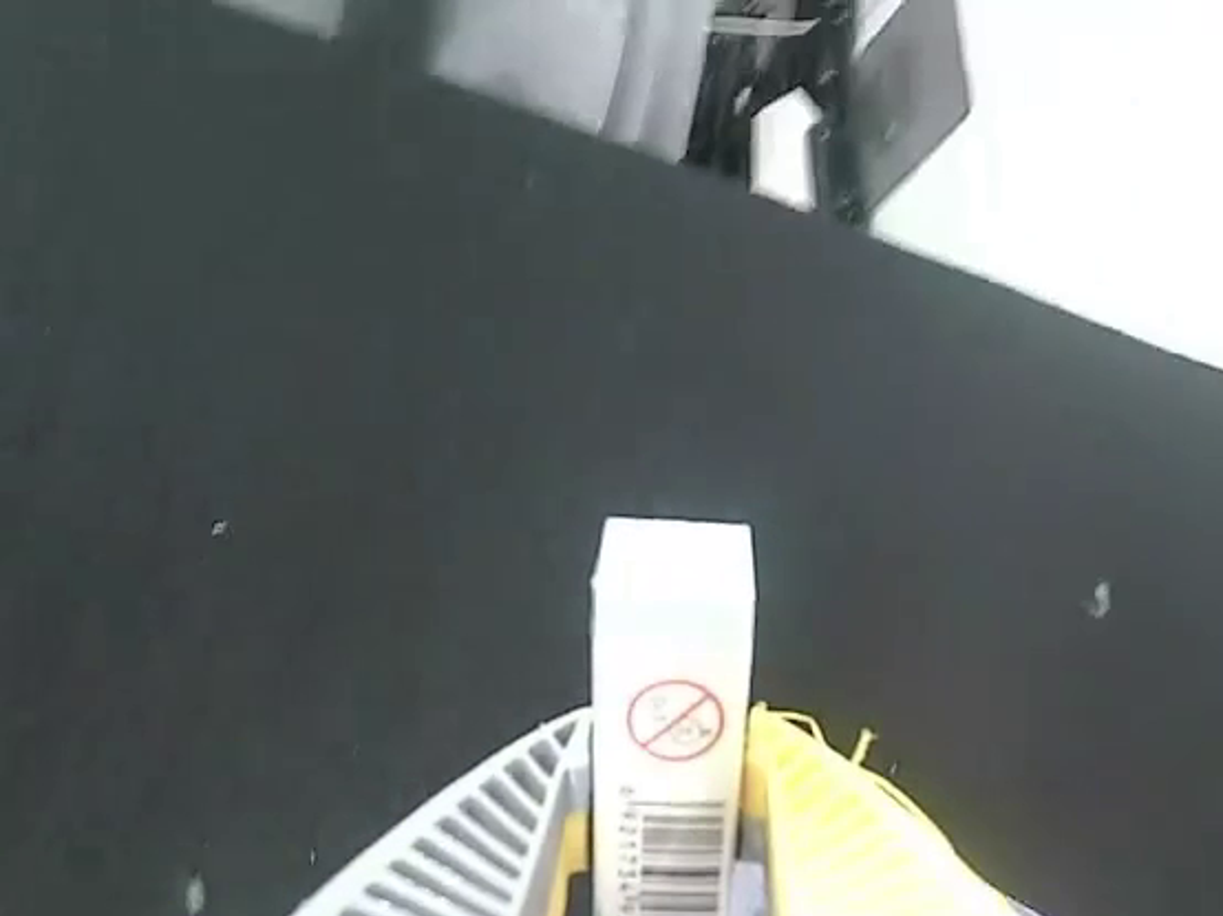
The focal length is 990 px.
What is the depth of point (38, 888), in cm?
29.3
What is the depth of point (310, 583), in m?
0.362
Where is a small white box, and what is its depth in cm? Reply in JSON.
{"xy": [685, 767], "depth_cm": 11.4}
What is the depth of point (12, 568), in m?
0.327
